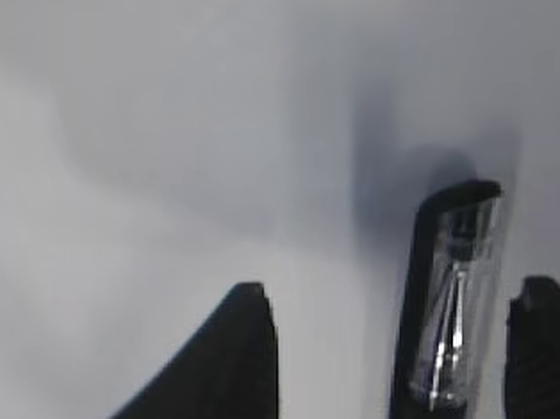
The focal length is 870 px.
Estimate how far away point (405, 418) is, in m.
0.148
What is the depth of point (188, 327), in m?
0.159
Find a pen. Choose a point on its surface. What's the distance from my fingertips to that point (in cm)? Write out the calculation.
Where the fingertips would meet: at (386, 305), depth ≈ 12.1 cm
Pen: at (448, 316), depth ≈ 14.2 cm
Ahead = object depth − fingertip depth = 14.2 − 12.1 = 2.1 cm
Right of the fingertips ≈ 1.0 cm
Down from the fingertips ≈ 0.6 cm
Total distance = √(ahead² + right² + down²) = √(2.1² + 1.0² + 0.6²) = 2.4 cm
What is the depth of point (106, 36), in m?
0.147
